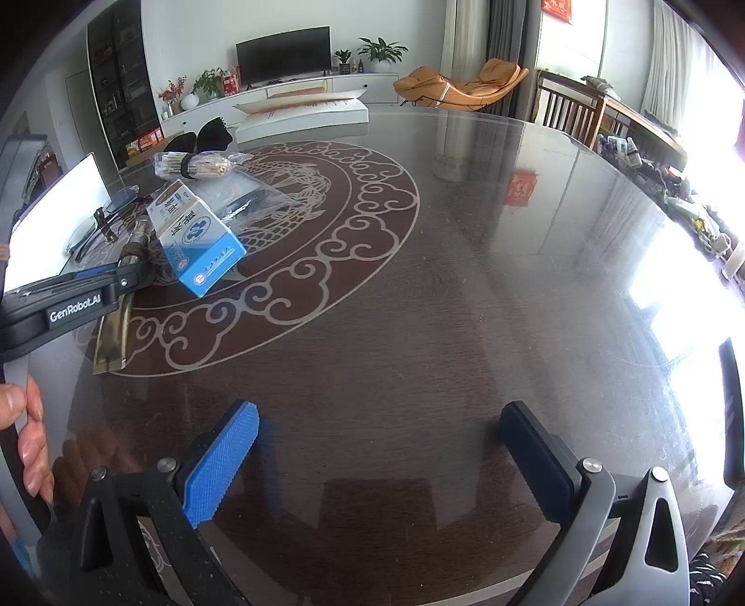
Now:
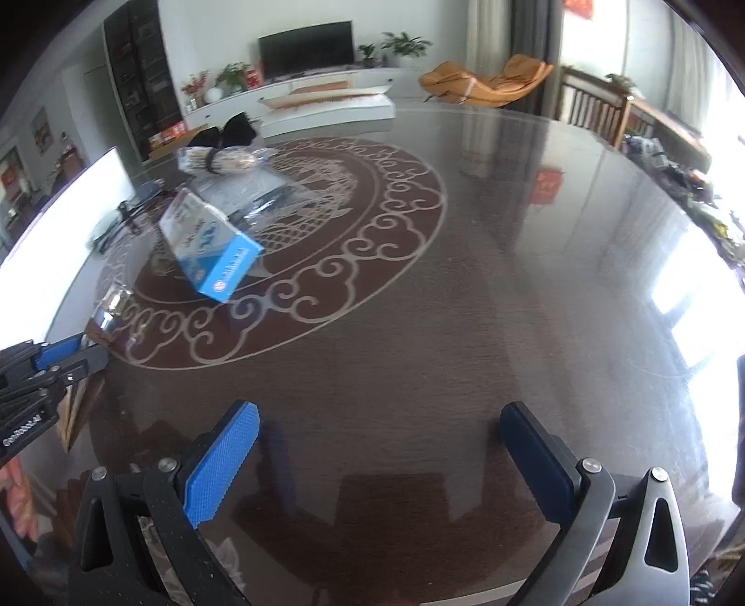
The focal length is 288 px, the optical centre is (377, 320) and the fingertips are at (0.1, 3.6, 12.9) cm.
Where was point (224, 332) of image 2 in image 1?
[199, 337]
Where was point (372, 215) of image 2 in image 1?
[345, 216]
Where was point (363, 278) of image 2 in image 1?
[337, 278]
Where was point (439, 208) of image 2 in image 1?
[413, 208]
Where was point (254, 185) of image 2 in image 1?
[228, 189]
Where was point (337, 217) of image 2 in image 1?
[311, 219]
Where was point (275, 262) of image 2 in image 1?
[249, 265]
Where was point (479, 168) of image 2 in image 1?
[453, 172]
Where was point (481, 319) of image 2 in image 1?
[457, 316]
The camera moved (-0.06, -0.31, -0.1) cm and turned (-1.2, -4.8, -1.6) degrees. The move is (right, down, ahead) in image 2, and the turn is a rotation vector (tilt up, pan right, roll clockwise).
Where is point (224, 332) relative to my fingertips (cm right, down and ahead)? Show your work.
Same point in image 1: (199, 337)
Lens distortion: too large to triangulate
Depth by eye ≈ 14.4 cm
Right of the camera ≈ -8.5 cm
Down from the camera ≈ 0.7 cm
From the fingertips = (right, down, depth) - fingertips = (-8.5, 0.7, 14.4) - (0.1, 3.6, 12.9) = (-8.6, -2.9, 1.5) cm
Would the fingertips close on that exact spot? no
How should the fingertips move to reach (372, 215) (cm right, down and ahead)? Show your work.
Same point in image 1: (345, 216)
Lens distortion: small
With the camera's turn undone = (345, 216) rotated by (1.2, 4.8, 1.6) degrees = (372, 209)
Disparity in y = 209 - 215 = -6 px, too small to triangulate
Depth by eye ≈ 19.8 cm
Right of the camera ≈ -0.4 cm
Down from the camera ≈ -7.6 cm
From the fingertips = (right, down, depth) - fingertips = (-0.4, -7.6, 19.8) - (0.1, 3.6, 12.9) = (-0.5, -11.2, 6.9) cm
Would the fingertips close on that exact spot? no
